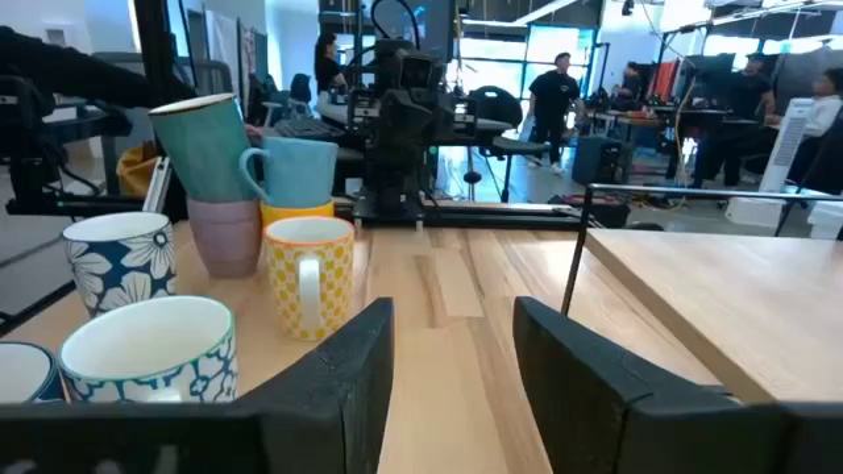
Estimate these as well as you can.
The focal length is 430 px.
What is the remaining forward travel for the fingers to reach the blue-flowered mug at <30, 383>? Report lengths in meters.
0.064m
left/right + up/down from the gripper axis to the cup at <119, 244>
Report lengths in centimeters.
26.5cm left and 7.6cm down
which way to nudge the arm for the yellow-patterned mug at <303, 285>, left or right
Left
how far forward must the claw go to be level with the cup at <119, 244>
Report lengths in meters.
0.242m
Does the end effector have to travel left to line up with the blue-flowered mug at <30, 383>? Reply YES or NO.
YES
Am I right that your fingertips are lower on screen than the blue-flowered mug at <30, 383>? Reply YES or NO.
NO
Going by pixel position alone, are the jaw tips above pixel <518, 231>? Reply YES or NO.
NO
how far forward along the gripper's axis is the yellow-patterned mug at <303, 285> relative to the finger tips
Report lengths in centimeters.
23.0cm
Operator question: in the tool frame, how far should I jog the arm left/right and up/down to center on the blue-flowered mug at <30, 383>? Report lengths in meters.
0.189m left and 0.076m down
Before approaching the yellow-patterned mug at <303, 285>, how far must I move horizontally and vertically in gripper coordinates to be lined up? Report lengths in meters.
0.106m left and 0.108m down
